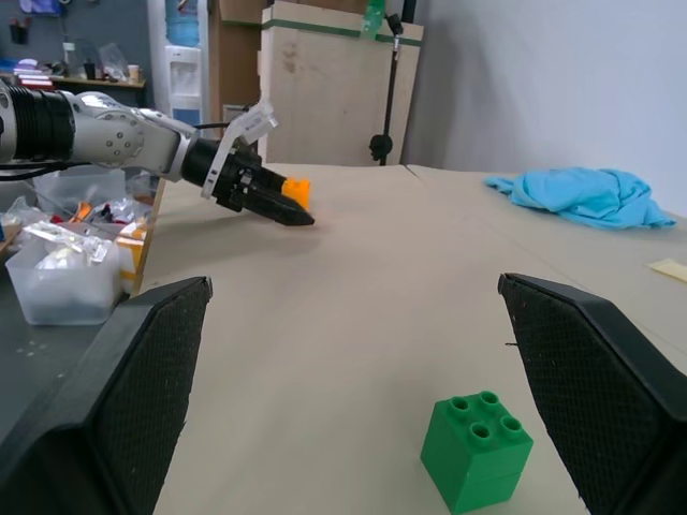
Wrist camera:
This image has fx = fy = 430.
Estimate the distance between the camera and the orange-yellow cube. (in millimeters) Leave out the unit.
473
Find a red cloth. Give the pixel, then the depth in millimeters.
No red cloth visible.
